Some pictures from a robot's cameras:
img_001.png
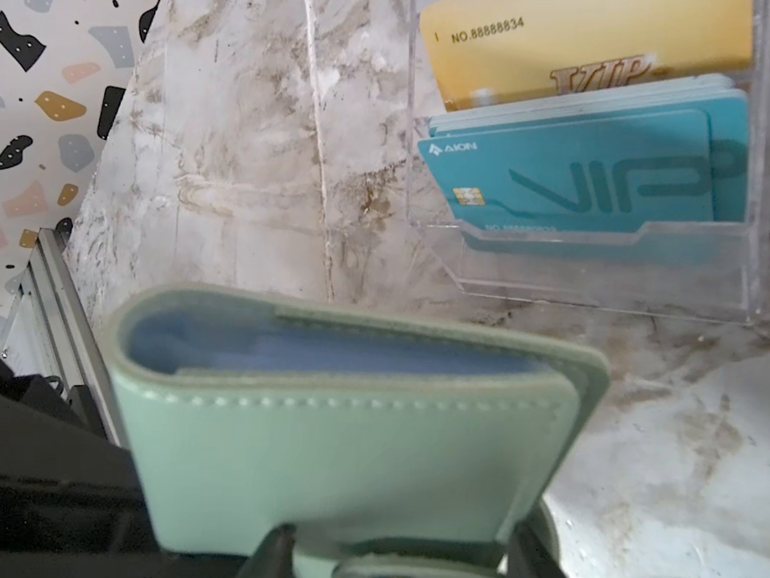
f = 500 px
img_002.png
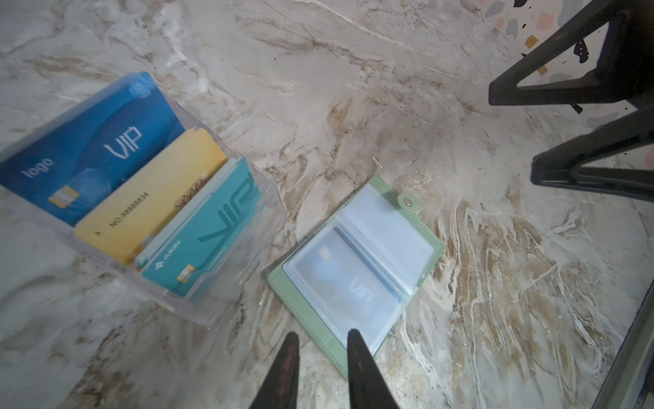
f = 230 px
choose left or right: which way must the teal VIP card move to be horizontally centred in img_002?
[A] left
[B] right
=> [B]
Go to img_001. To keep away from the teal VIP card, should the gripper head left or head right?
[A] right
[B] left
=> [B]
